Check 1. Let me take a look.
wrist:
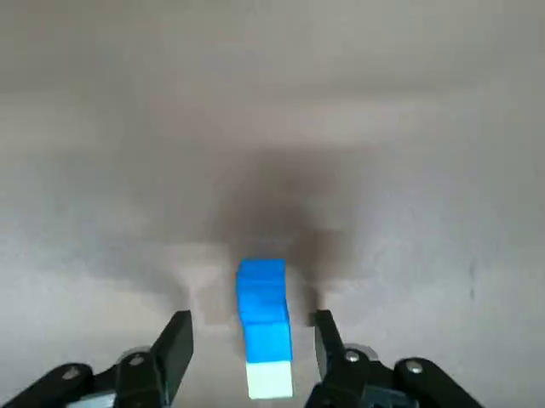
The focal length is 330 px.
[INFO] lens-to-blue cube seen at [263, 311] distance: 5.0 inches
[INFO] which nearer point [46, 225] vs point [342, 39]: point [342, 39]
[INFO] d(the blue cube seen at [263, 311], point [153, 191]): 2.7 inches
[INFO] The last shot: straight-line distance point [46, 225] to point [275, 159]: 4.2 inches
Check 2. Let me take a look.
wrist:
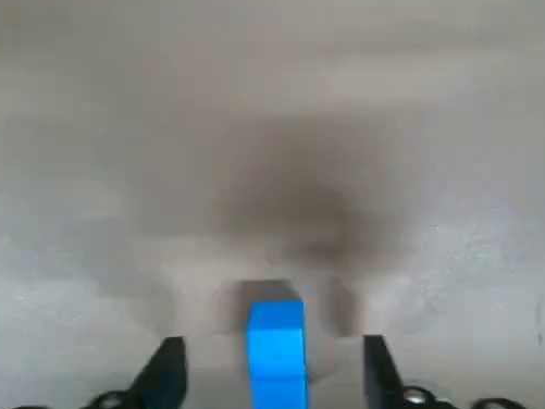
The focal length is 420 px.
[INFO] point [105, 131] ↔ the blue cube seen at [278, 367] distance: 3.9 inches
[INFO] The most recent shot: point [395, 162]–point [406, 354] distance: 3.0 inches
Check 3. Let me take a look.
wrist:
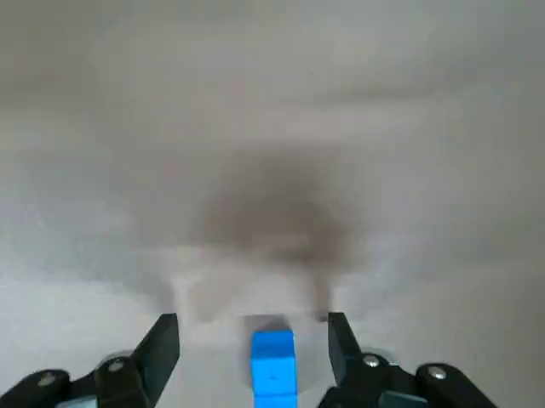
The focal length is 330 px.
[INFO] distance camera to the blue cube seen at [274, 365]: 5.6 inches
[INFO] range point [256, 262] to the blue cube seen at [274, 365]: 1.8 inches
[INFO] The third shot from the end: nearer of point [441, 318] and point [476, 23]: point [476, 23]
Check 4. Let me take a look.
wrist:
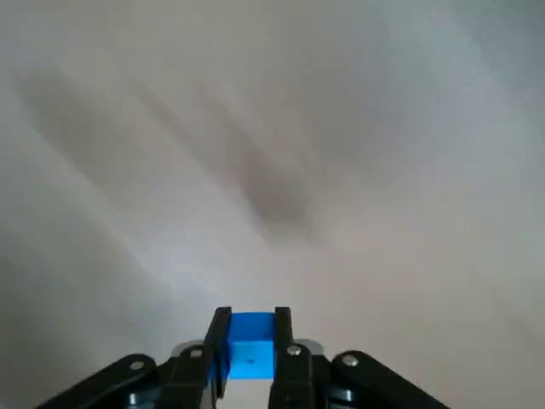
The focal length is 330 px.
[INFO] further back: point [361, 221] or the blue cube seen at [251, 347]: point [361, 221]
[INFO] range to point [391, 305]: 9.2 inches
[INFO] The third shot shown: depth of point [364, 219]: 5.9 inches
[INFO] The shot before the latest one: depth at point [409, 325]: 6.4 inches
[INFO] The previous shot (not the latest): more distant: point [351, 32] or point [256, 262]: point [256, 262]
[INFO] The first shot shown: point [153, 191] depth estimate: 5.6 inches
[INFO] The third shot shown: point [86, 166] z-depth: 5.7 inches
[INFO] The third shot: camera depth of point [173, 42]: 5.2 inches
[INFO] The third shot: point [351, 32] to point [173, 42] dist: 2.9 inches
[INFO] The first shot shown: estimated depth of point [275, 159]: 5.5 inches
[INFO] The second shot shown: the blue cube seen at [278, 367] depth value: 5.5 inches
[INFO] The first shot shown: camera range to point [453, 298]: 6.1 inches
